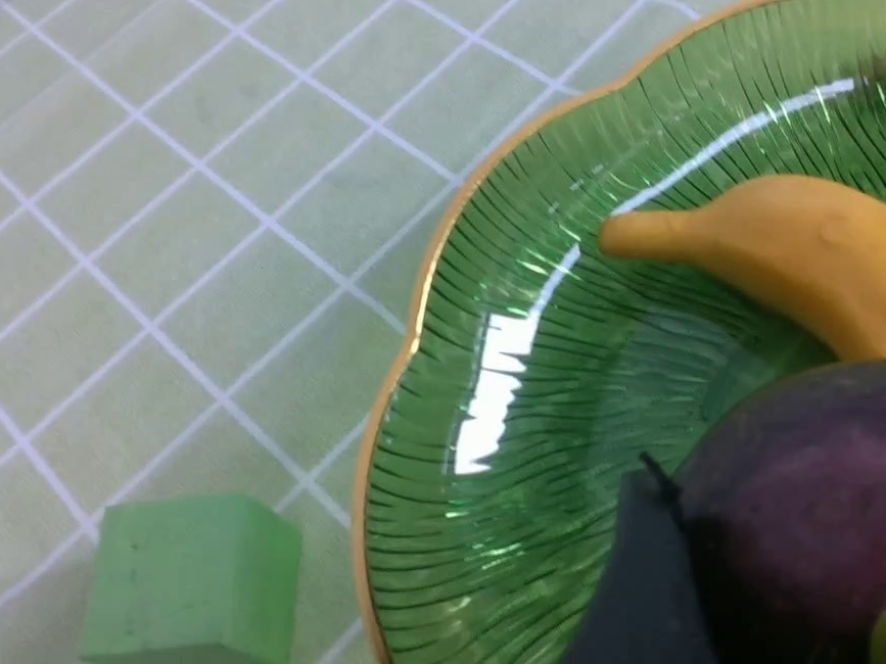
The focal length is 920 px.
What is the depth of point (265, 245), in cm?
31.3
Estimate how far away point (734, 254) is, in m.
0.207
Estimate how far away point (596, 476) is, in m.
0.223
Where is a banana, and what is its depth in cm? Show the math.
Pixel: (825, 253)
Opposite edges: (823, 341), (884, 203)
Size in pixels = √((884 - 823)² + (341 - 203)²) = 151 px
Physical size ≈ 3.2 cm
Distance = focal length · physical size / size in pixels = 920 · 3.2 / 151 = 19.5 cm
